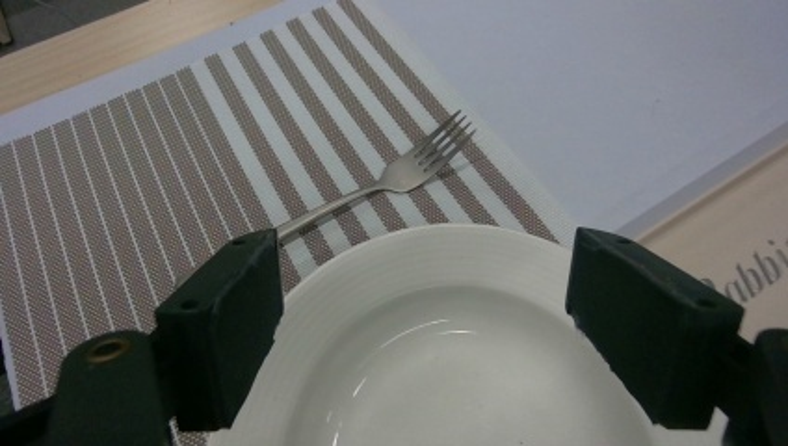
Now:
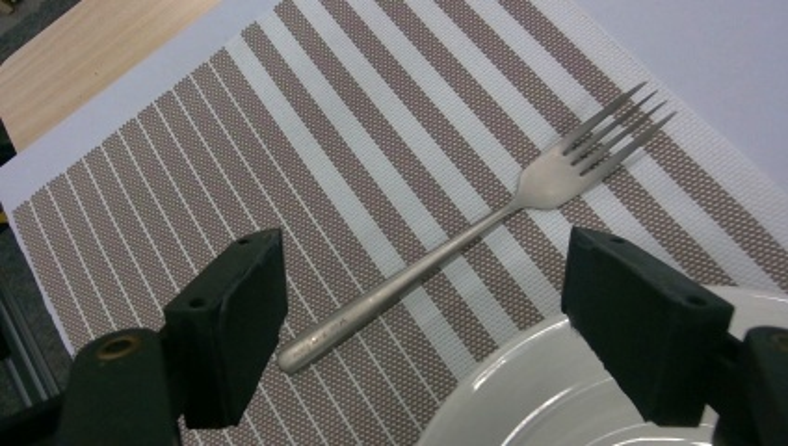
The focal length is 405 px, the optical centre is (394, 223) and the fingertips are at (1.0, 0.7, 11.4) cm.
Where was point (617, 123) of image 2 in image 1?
[446, 135]
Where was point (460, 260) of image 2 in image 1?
[332, 221]
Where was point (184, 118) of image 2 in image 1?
[146, 108]
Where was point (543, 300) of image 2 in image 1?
[388, 253]
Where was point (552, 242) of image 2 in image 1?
[400, 214]
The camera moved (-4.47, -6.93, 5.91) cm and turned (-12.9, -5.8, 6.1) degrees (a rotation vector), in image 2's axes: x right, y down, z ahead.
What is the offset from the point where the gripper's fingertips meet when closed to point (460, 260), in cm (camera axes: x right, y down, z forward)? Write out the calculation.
Same point in image 1: (332, 221)
Lens distortion: small
Without the rotation = (332, 221) rotated by (12.9, 5.8, -6.1) degrees = (368, 133)
Shift in y = 133 - 260 = -127 px
Pixels from centre = 133 - 223 = -90 px
Depth = (focal length * move down - pixels from centre * move ahead) / shift = (405 * (-6.93) - (-90) * 5.91) / (-127) = (-2806.65 - (-531.9)) / (-127) = -2274.75 / (-127) = 17.9 cm
Right of the camera = (x - centre x) * depth / focal length = (460 - 394) * 17.9 / 405 = 2.9 cm
Down from the camera = (y - centre y) * depth / focal length = (260 - 223) * 17.9 / 405 = 1.6 cm
Offset = (right, down, depth) - fingertips = (2.9, 1.6, 17.9) - (1.0, 0.7, 11.4) = (1.9, 0.9, 6.5) cm
Between the fingers? no
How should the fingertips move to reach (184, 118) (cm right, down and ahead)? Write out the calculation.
Same point in image 1: (146, 108)
Lens distortion: small
Without the rotation = (146, 108) rotated by (12.9, 5.8, -6.1) degrees = (166, 38)
Shift in y = 38 - 118 = -80 px
Pixels from centre = 38 - 223 = -185 px
Depth = (focal length * move down - pixels from centre * move ahead) / shift = (405 * (-6.93) - (-185) * 5.91) / (-80) = (-2806.65 - (-1093.35)) / (-80) = -1713.3 / (-80) = 21.4 cm
Right of the camera = (x - centre x) * depth / focal length = (184 - 394) * 21.4 / 405 = -11.1 cm
Down from the camera = (y - centre y) * depth / focal length = (118 - 223) * 21.4 / 405 = -5.5 cm
Offset = (right, down, depth) - fingertips = (-11.1, -5.5, 21.4) - (1.0, 0.7, 11.4) = (-12.1, -6.2, 10.0) cm
Between the fingers? no
